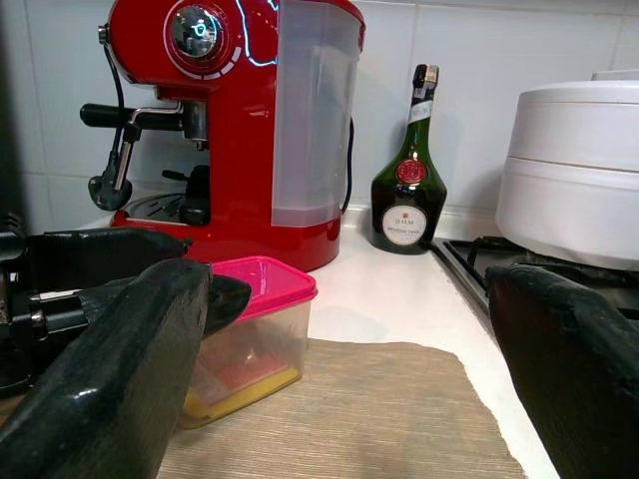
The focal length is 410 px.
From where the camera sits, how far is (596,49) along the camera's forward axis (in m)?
0.566

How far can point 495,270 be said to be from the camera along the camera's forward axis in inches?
3.78

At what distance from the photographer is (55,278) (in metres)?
0.180

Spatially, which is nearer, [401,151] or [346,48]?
[346,48]

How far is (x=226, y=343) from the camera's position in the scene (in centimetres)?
20.4

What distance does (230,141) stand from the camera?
405 millimetres

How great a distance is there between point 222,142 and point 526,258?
38.2cm

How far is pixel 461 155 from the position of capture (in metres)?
0.612

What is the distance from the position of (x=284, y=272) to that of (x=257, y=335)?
0.049m

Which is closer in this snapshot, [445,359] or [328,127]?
[445,359]

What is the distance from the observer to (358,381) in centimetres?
25.8

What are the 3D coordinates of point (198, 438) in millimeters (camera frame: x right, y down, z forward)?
(-59, 103, 202)

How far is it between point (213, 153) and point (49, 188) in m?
0.427

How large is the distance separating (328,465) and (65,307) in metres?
0.141

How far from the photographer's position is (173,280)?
0.257 feet

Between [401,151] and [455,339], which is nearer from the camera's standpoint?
[455,339]

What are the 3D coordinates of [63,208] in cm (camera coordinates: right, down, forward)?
(-42.7, -4.5, 67.9)

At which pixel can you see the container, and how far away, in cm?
(251, 334), 21.2 cm
